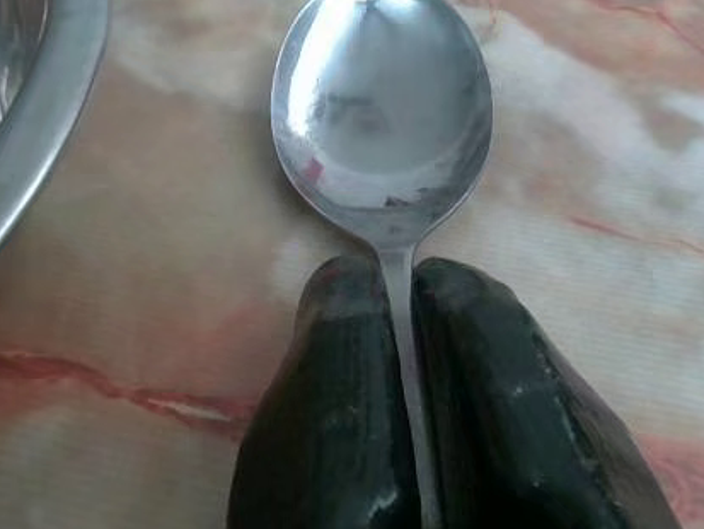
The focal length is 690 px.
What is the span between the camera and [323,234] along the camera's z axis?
0.116m

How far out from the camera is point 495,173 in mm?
124

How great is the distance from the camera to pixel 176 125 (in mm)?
126

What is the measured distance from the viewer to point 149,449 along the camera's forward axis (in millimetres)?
94

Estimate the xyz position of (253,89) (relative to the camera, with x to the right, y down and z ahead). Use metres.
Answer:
(-0.019, -0.034, 0.132)

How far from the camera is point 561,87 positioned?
13.7 centimetres

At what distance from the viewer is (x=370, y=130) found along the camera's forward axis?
0.442 ft

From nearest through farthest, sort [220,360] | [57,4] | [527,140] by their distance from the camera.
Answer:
[57,4] → [220,360] → [527,140]

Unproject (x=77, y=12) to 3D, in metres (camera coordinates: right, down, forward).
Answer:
(-0.033, -0.031, 0.081)

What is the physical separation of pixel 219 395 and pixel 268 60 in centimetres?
7.1

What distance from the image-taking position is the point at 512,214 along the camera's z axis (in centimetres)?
12.0

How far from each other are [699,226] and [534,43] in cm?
5.1

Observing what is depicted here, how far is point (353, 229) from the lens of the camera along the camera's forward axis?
0.121 metres

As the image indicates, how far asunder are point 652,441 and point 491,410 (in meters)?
0.041

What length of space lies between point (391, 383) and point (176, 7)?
0.112 metres

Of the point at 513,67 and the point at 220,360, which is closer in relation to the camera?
the point at 220,360

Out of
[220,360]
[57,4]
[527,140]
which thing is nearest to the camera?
[57,4]

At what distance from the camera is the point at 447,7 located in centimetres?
14.7

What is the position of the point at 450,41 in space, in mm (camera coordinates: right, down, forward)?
(21, -47, 143)

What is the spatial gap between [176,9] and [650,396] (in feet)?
0.394

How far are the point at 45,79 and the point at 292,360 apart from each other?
4.3 cm

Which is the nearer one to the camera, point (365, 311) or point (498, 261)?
point (365, 311)
